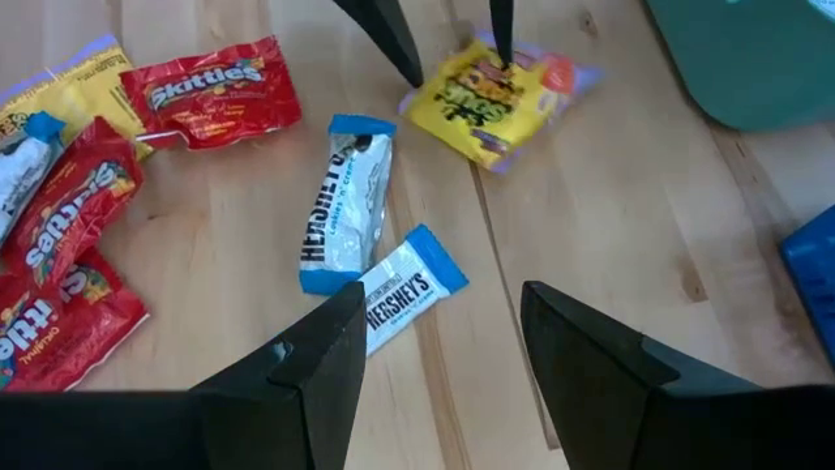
Input: What about the candy at (x=343, y=230), within 40 mm of the jaw tips?
Output: no
Input: camera to the teal bin at (x=752, y=46) distance pls
[mm]
Output: 162 mm
Input: Lining up with the teal bin at (x=752, y=46) — what's the left/right and up/down move for the gripper (mm)?
Output: right 118 mm; up 66 mm
